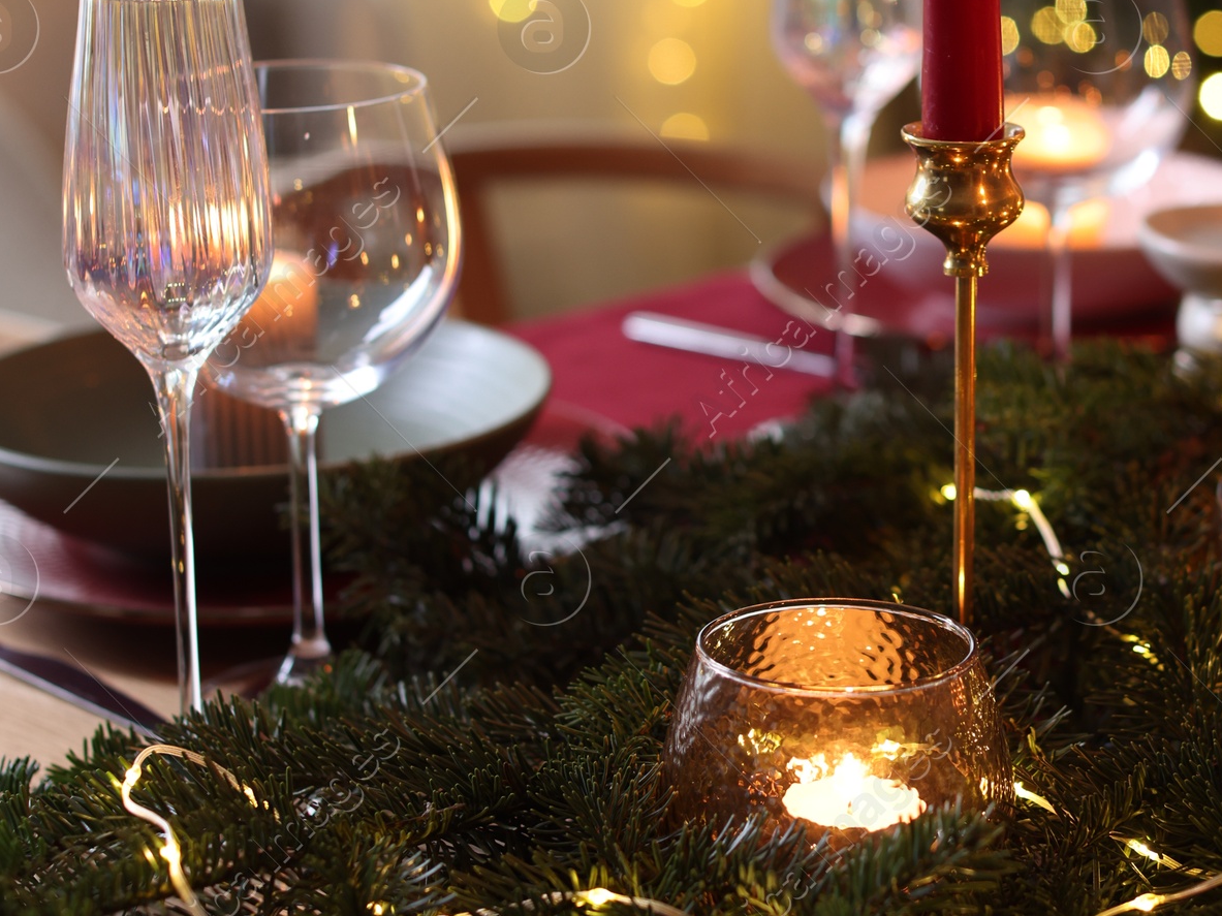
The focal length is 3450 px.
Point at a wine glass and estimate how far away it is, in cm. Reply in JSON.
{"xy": [168, 206], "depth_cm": 116.3}
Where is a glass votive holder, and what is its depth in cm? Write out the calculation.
Pixel: (835, 719)
Edge pixels: (671, 721), (998, 714)
Span in pixels = √((998 − 671)² + (721 − 714)²) = 327 px
True span ≈ 9.8 cm
Distance from the camera = focal length × true span ÷ span in pixels = 3450 × 9.8 ÷ 327 = 103.4 cm
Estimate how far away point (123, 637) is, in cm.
138.8
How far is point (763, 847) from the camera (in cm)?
103.5
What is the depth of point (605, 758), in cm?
108.8
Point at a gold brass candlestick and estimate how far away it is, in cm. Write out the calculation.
Pixel: (966, 233)
Edge pixels: (961, 620), (966, 144)
Span in pixels = √((966 − 961)² + (620 − 144)²) = 476 px
True span ≈ 14.3 cm
Distance from the camera = focal length × true span ÷ span in pixels = 3450 × 14.3 ÷ 476 = 103.6 cm
